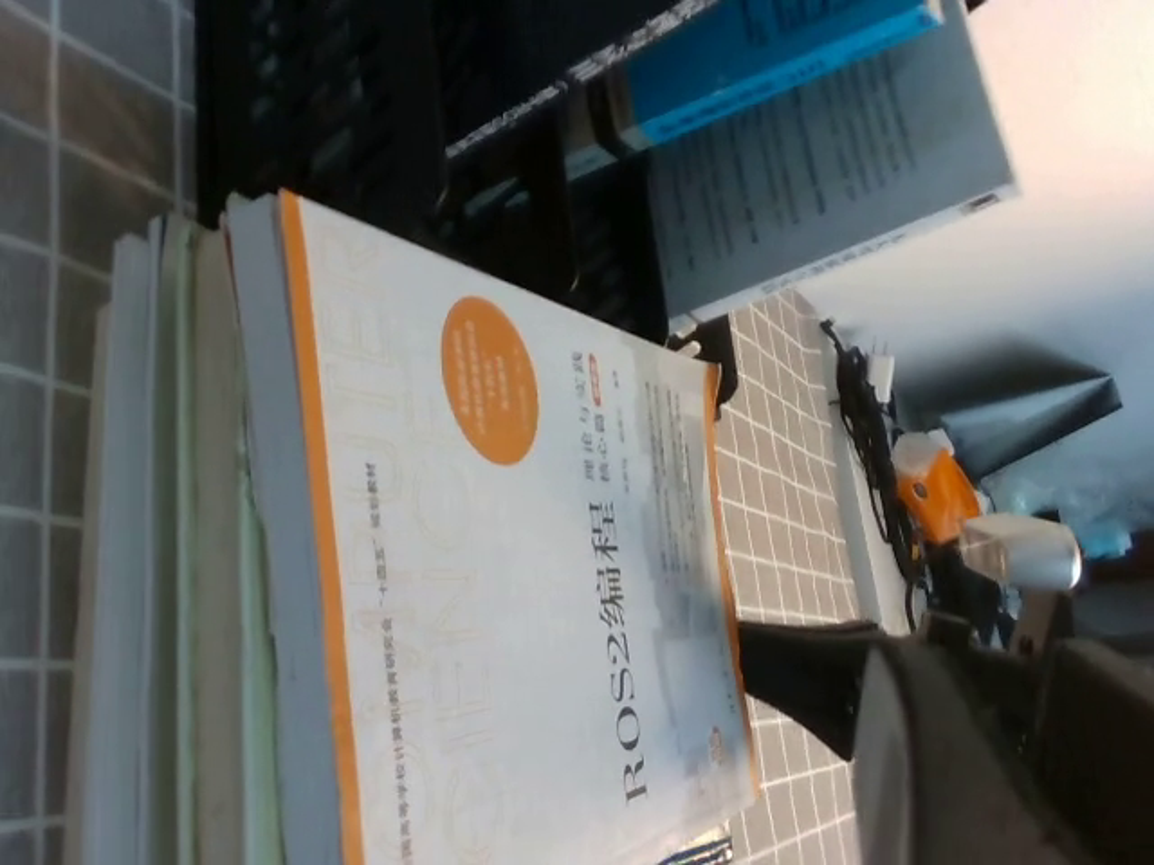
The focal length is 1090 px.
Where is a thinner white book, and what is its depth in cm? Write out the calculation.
Pixel: (884, 152)
Opposite edges: (655, 229), (986, 96)
Span in the image = sqrt((986 - 655)^2 + (229 - 96)^2) = 357 px
Real span ≈ 15.9 cm
Depth = focal length * real span / span in the image = 1090 * 15.9 / 357 = 48.5 cm
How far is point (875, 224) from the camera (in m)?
0.45
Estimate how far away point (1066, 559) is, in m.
0.42
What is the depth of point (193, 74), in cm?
41.1
